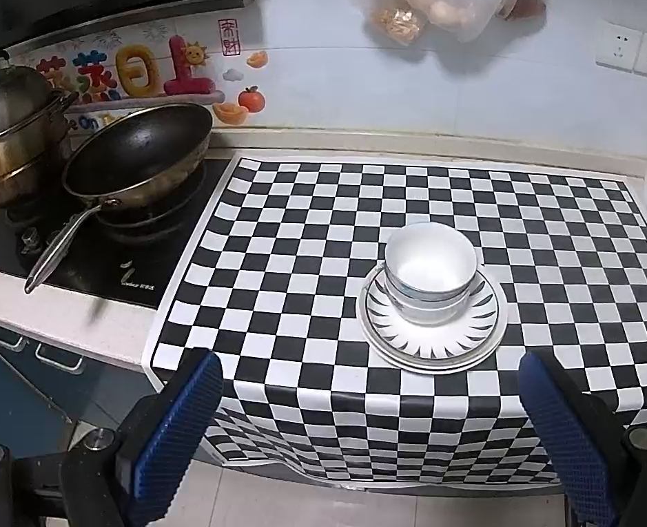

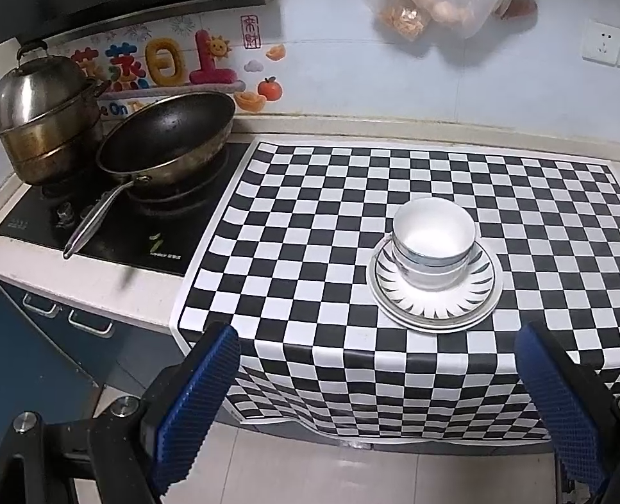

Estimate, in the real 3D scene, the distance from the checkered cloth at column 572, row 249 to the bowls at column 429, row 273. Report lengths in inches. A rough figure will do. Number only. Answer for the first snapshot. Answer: 13
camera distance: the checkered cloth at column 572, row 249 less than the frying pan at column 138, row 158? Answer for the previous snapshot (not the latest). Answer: yes
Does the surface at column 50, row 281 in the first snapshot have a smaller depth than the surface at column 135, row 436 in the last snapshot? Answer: no
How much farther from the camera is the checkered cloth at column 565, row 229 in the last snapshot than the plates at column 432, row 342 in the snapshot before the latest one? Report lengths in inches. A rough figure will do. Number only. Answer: 4
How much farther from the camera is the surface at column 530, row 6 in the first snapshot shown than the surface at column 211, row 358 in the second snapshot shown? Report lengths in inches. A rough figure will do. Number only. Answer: 17
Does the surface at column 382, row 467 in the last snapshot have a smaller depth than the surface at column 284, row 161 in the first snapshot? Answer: no
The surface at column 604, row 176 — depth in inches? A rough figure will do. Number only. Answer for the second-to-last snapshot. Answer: 30
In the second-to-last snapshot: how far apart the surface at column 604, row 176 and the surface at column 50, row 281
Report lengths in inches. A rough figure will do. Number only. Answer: 46
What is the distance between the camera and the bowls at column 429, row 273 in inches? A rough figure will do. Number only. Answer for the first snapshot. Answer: 20
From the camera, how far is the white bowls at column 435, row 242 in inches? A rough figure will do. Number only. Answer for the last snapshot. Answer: 20
